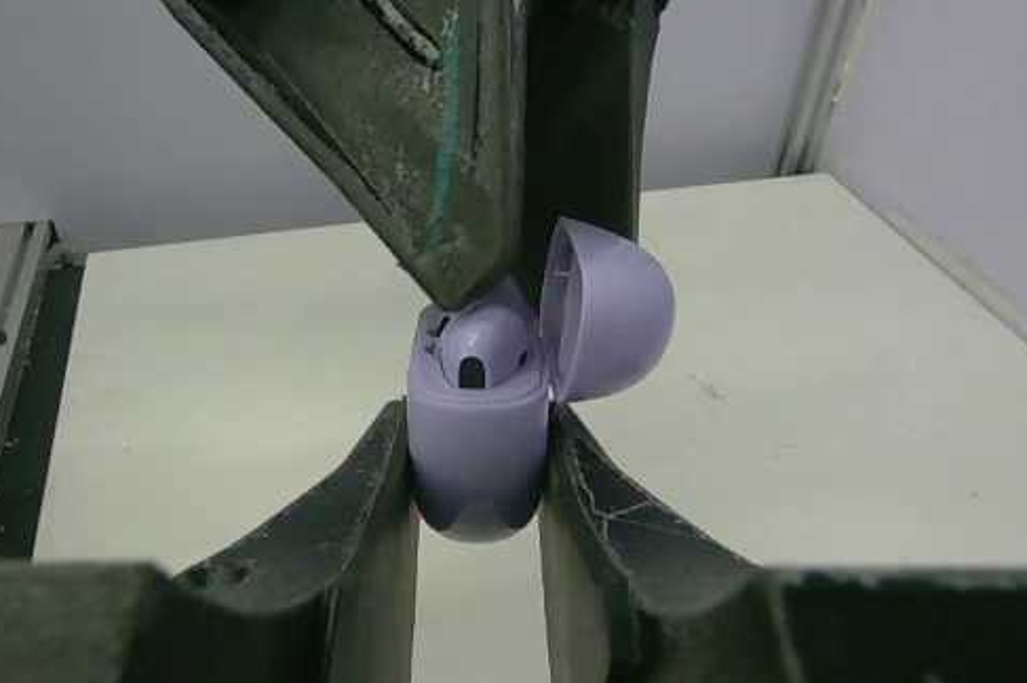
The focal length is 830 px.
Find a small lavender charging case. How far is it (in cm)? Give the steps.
Position in the image: (490, 363)
Opposite edges: (416, 490), (619, 239)
Apparent span = √((619 - 416)² + (490 - 239)²) = 323 px
Actual span ≈ 4.5 cm
Depth = focal length · actual span / apparent span = 830 · 4.5 / 323 = 11.6 cm
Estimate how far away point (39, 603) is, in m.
0.033
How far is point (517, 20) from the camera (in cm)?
11.7
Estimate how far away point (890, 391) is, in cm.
58.2
